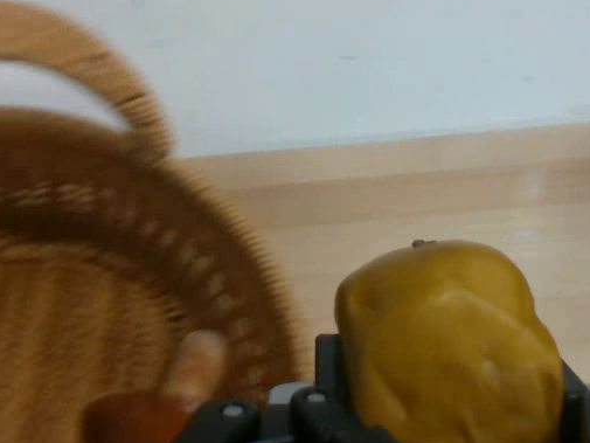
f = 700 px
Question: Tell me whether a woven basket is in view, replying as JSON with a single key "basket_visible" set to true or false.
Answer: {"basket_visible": true}

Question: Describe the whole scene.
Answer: A lumpy, dark yellow object, which looks like a fruit or vegetable, is at the lower right, by the black parts of a gripper. To the left is a brown woven basket with a looped handle and a reddish-brown item near its bottom edge. Behind them are a light wood-toned surface and a pale wall.

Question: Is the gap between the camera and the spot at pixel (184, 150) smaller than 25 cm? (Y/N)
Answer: N

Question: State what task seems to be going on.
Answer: The gripper seems to be moving a piece of produce into or out of a basket.

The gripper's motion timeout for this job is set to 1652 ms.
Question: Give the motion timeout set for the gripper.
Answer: 1652 ms

